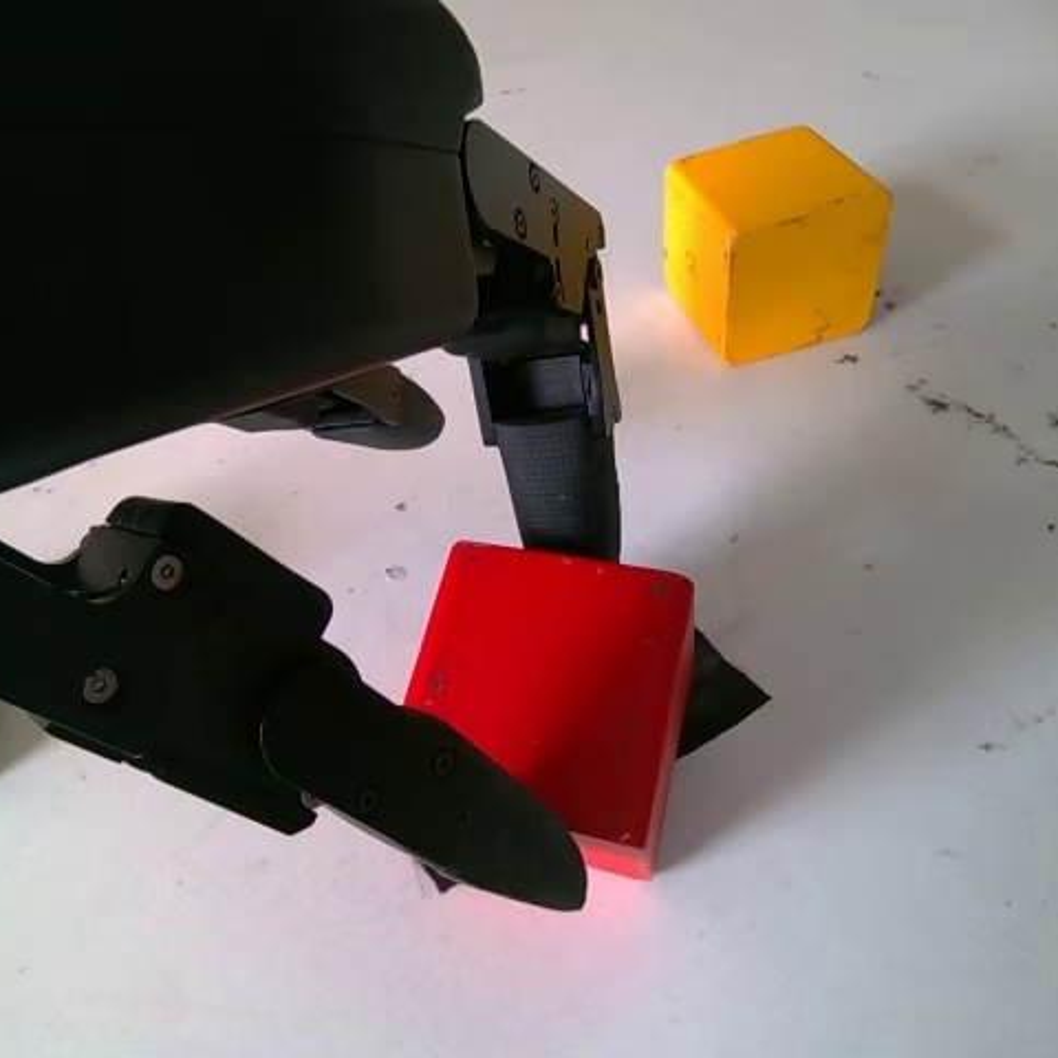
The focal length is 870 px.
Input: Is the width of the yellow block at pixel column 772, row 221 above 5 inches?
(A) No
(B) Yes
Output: A
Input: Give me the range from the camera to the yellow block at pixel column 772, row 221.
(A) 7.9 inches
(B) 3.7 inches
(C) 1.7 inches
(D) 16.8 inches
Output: A
